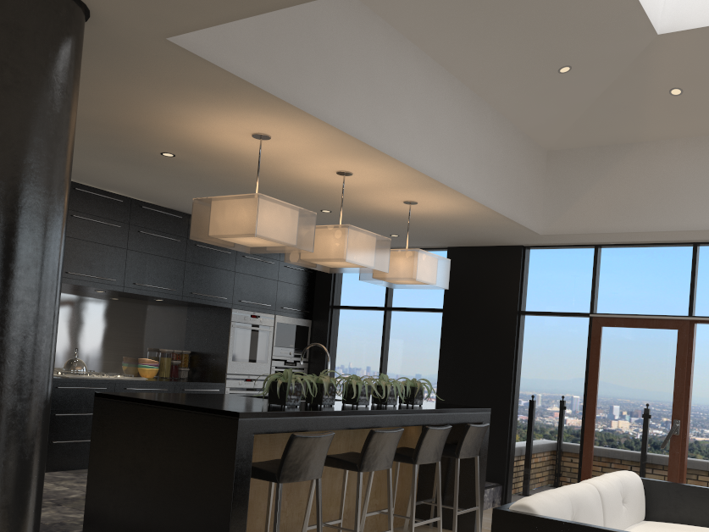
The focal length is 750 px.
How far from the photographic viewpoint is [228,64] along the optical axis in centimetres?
379

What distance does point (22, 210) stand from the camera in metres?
2.92

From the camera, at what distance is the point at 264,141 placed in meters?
4.92

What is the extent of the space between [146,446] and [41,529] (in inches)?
37.2

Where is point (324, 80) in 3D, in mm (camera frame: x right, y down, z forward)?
(-173, -1055, 4424)

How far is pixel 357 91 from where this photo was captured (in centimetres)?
470

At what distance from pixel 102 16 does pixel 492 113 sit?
12.2 feet

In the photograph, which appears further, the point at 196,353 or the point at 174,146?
the point at 196,353

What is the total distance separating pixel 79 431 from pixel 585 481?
4.47 meters

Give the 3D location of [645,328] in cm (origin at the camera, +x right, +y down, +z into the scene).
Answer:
(277, 59, 704)

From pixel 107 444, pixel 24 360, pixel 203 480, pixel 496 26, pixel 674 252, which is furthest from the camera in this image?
pixel 674 252

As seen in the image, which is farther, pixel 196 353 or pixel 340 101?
pixel 196 353

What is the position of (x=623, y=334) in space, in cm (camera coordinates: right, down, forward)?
(260, 66, 717)

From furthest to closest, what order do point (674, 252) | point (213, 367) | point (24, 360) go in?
point (213, 367) > point (674, 252) > point (24, 360)

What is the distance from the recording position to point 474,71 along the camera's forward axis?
226 inches

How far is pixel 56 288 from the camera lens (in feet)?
10.0

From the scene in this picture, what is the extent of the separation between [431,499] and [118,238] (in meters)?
3.67

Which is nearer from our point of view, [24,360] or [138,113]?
[24,360]

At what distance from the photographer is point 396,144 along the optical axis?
5067 mm

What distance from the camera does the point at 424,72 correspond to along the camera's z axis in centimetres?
538

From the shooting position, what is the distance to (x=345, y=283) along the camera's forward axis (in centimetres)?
924

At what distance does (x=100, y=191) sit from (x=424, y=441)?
372cm

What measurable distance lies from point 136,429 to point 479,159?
3447mm
